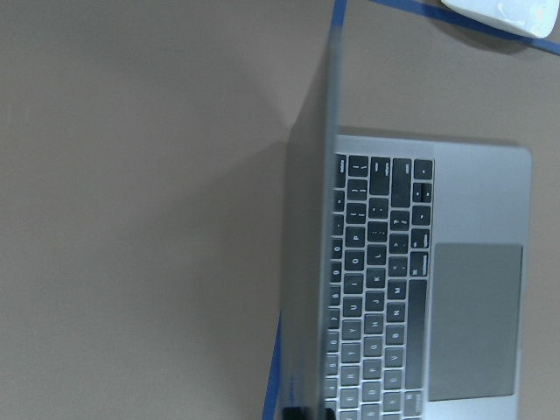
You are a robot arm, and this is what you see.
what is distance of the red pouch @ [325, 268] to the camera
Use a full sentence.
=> I don't see a red pouch.
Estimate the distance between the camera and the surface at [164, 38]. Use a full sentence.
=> The surface at [164, 38] has a depth from the camera of 0.303 m.
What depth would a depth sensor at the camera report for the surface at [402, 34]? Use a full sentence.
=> The surface at [402, 34] has a depth from the camera of 0.333 m.
